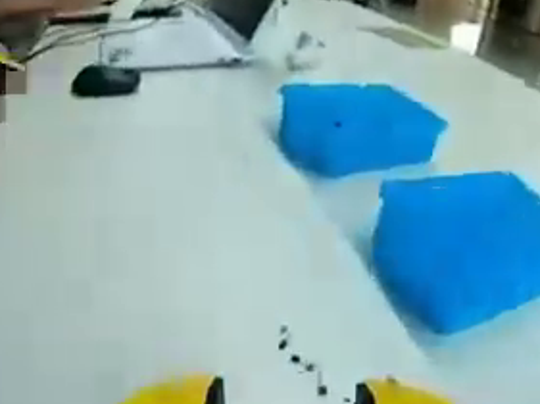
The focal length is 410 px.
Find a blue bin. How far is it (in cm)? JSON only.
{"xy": [348, 110], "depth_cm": 49.9}
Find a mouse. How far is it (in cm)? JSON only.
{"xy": [97, 79], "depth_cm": 48.7}
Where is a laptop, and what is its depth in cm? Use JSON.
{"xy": [233, 33], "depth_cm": 70.7}
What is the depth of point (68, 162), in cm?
36.3
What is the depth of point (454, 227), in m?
0.335
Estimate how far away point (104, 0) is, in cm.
113.5
